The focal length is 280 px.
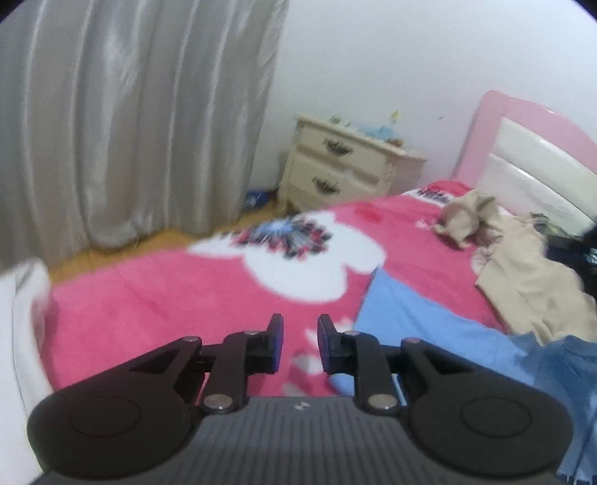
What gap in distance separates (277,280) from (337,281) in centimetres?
5.9

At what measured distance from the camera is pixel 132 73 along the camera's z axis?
627mm

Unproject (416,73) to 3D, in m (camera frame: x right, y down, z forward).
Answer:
(0.564, -0.902, 1.102)

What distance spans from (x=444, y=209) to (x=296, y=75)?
104.4 centimetres

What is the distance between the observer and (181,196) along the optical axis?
40.49 inches

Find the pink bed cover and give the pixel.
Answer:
(149,306)

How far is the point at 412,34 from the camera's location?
0.995 metres

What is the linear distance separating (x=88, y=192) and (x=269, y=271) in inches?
33.98

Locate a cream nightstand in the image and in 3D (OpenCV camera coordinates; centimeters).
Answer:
[347, 164], at (17.9, -36.3, 109.6)

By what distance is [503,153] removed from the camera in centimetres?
91.3

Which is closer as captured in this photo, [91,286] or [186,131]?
[91,286]

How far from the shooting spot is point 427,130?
1.190 meters

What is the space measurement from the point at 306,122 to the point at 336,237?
1002mm

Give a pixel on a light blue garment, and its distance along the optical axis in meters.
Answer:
(422, 328), 0.224 meters

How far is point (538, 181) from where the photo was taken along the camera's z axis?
0.823 meters

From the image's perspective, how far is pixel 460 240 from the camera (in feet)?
1.391

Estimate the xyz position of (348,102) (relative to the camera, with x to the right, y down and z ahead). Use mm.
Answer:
(232, -788, 1294)

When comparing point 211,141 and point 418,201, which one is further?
point 211,141

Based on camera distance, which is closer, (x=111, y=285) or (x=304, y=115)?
(x=111, y=285)

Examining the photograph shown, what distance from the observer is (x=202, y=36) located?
2.354ft

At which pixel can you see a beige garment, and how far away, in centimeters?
[522,276], 33.7 centimeters
